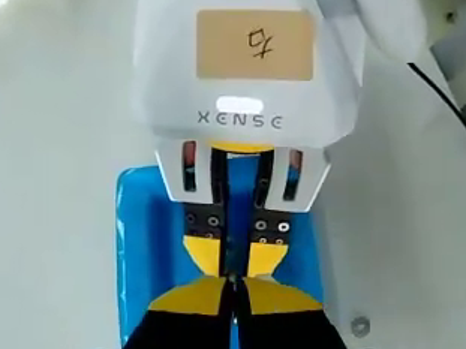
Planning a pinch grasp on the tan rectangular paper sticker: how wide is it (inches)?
0.6 inches

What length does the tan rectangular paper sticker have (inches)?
1.0 inches

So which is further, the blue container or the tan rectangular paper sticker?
the blue container

